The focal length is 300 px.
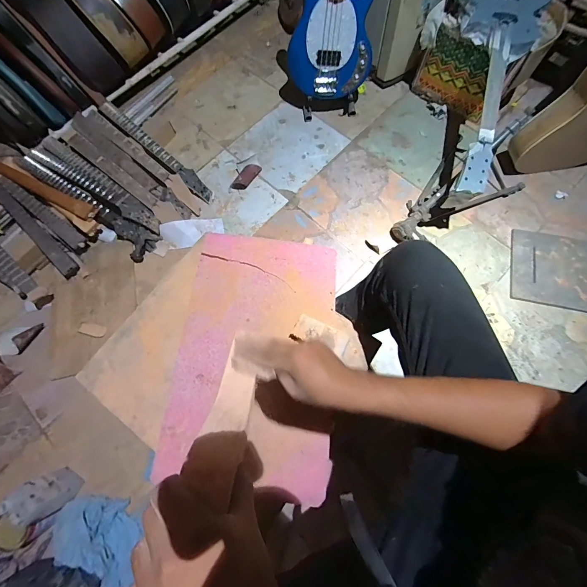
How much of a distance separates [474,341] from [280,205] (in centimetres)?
91.7

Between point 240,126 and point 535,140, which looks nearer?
point 535,140

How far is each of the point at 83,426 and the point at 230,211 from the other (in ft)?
3.042

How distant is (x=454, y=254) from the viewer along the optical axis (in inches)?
44.04

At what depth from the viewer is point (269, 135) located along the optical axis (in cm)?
128.4

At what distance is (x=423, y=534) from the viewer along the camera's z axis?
0.411 meters

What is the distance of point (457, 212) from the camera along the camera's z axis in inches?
44.49

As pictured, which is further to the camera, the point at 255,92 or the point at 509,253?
the point at 255,92

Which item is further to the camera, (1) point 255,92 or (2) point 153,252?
(1) point 255,92

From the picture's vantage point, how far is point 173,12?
1.232 m

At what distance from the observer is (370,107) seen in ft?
4.276

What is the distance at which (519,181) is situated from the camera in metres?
1.106

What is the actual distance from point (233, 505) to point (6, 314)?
1.347 m

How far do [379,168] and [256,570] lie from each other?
1263 millimetres

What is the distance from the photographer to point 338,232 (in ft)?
3.805

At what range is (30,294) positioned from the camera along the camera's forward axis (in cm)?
105.9

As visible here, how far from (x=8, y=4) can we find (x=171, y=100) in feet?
1.876

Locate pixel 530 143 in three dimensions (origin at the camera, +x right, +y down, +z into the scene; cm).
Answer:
(82.0, -52.4, 101.2)

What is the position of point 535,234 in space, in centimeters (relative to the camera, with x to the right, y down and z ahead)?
(86.1, -21.6, 106.0)

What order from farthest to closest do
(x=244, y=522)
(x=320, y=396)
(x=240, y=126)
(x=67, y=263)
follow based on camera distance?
(x=240, y=126)
(x=67, y=263)
(x=320, y=396)
(x=244, y=522)

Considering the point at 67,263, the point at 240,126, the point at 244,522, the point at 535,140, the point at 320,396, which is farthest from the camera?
the point at 240,126

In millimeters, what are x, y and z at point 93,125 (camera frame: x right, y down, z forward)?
(-845, -716, 1212)

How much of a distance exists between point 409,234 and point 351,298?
1.773 ft
